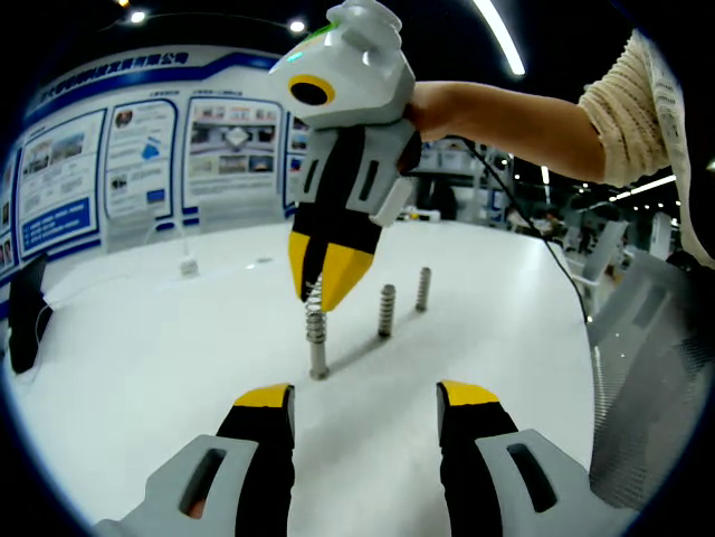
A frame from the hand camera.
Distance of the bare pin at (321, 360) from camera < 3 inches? No.
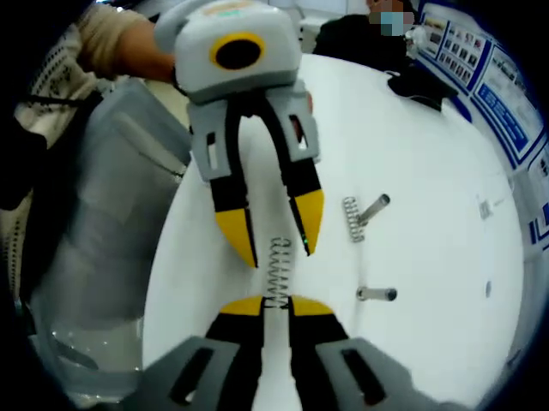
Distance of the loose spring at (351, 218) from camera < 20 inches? Yes.
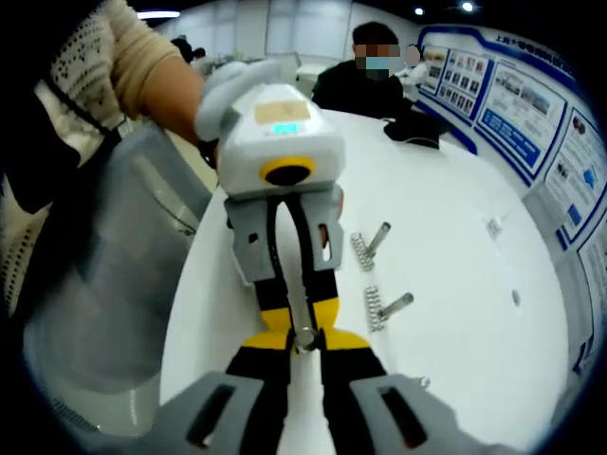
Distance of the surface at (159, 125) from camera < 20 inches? Yes.
